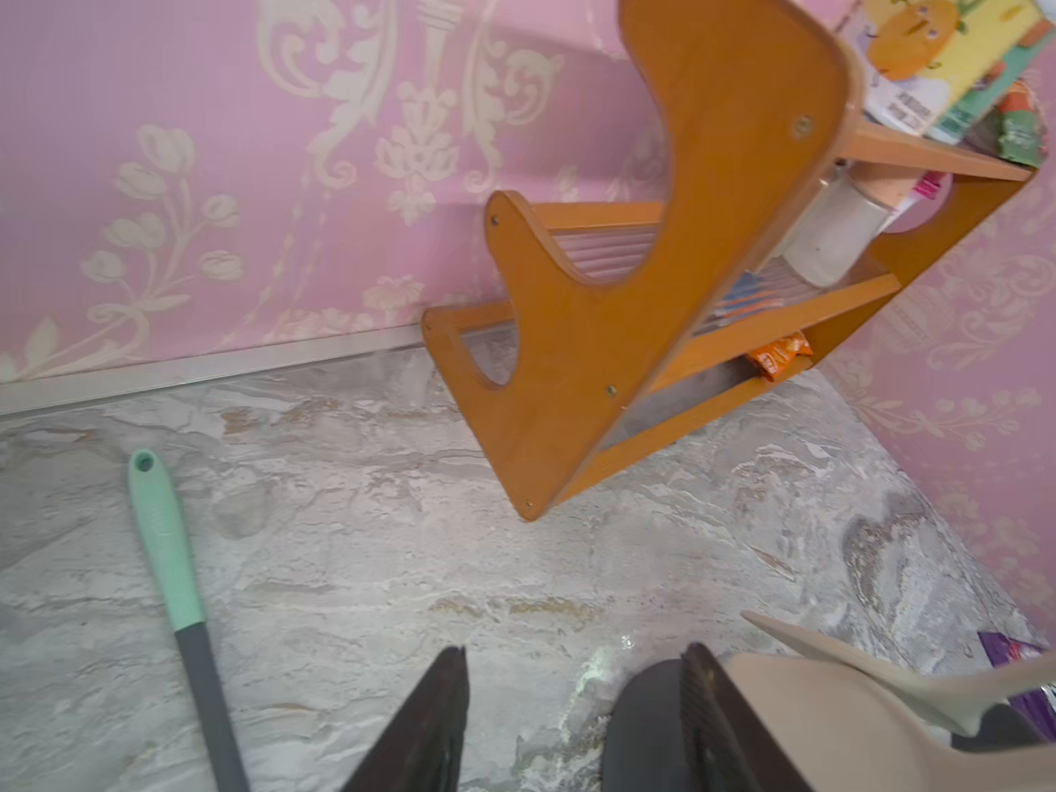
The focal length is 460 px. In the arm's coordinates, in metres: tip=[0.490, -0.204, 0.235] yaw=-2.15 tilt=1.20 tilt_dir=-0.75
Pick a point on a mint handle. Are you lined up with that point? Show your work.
Mint handle: pixel (157, 507)
Where the gripper would land if lowered vertically: (409, 758)
Error right in the image ≈ -0.164 m
Error up in the image ≈ 0.102 m
Image right, in the arm's axes = (cos(yaw), sin(yaw)) = (cos(-2.15), sin(-2.15)) = (-0.547, -0.837)
Image up, in the arm's axes = (-sin(yaw), cos(yaw)) = (0.837, -0.547)
Move = error right · image right + error up · image up = -0.164 · (-0.547, -0.837) + 0.102 · (0.837, -0.547) = (0.175, 0.081) m
New position = tip + move = (0.490, -0.204) + (0.175, 0.081) = (0.665, -0.123) m
Length of the move = √(0.175² + 0.081²) = 0.193 m
Lined up (within 0.02 m)? 0.193 ≥ 0.02, so no
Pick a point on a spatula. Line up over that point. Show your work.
Spatula: pixel (952, 701)
Where the gripper would land if lowered vertically: (409, 758)
Error right in the image ≈ 0.172 m
Error up in the image ≈ 0.010 m
Image right, in the arm's axes = (cos(yaw), sin(yaw)) = (cos(-2.15), sin(-2.15)) = (-0.547, -0.837)
Image up, in the arm's axes = (-sin(yaw), cos(yaw)) = (0.837, -0.547)
Move = error right · image right + error up · image up = 0.172 · (-0.547, -0.837) + 0.010 · (0.837, -0.547) = (-0.086, -0.149) m
New position = tip + move = (0.490, -0.204) + (-0.086, -0.149) = (0.404, -0.353) m
Length of the move = √((-0.086)² + (-0.149)²) = 0.172 m
Lined up already (within 0.02 m)? 0.172 ≥ 0.02, so no
